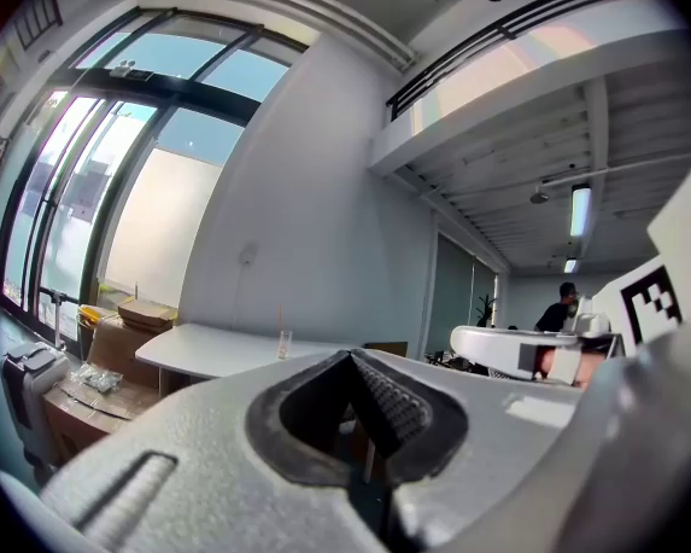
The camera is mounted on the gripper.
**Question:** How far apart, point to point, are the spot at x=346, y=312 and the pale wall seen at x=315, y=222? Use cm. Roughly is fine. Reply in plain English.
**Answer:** Straight-line distance, the spot at x=346, y=312 to the pale wall seen at x=315, y=222: 76cm.

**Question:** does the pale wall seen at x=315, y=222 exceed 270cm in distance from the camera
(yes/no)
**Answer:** No.

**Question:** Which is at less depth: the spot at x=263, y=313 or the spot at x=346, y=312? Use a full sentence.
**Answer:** Weighing the spot at x=263, y=313 against the spot at x=346, y=312 for camera distance, the nearer is the spot at x=263, y=313.

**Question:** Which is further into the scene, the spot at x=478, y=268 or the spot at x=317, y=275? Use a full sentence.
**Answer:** Comparing the spot at x=478, y=268 with the spot at x=317, y=275, the object at greater depth is the spot at x=478, y=268.

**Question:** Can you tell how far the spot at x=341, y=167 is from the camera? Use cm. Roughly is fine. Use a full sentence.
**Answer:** From the viewpoint of this photo, the spot at x=341, y=167 is 147cm away.

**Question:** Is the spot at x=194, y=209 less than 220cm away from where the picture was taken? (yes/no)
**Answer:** Yes.

